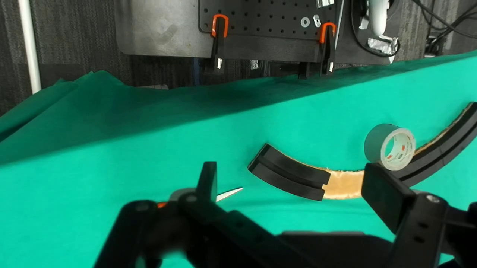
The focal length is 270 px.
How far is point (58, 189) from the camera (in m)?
0.449
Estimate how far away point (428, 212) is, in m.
0.102
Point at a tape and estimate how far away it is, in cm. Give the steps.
Location: (395, 160)
Edges: (366, 138), (413, 154)
Apparent span = √((413 − 366)² + (154 − 138)²) = 50 px
Physical span ≈ 11.3 cm
Depth = focal length × physical span ÷ apparent span = 270 × 11.3 ÷ 50 = 61.0 cm
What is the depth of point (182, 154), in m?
0.495
